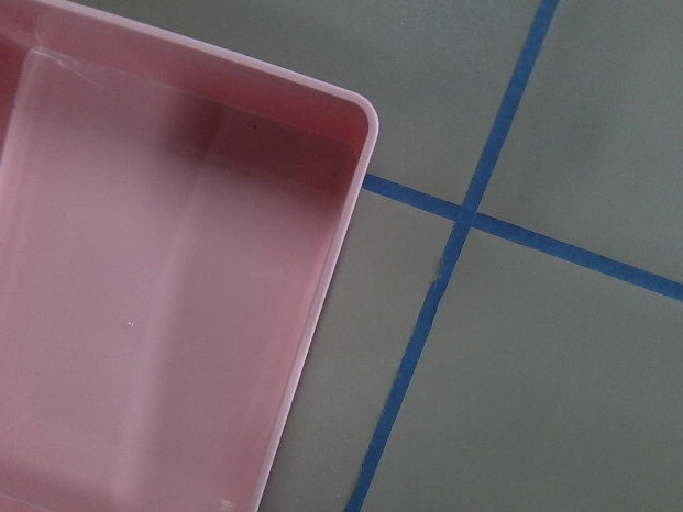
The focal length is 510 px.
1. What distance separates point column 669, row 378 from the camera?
Approx. 0.32m
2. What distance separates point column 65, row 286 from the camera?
Approx. 0.34m
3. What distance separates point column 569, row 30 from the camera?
Approx. 0.30m
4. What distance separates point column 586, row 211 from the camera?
Approx. 0.31m
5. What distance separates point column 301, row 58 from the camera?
Approx. 0.31m
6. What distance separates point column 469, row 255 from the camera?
Approx. 0.32m
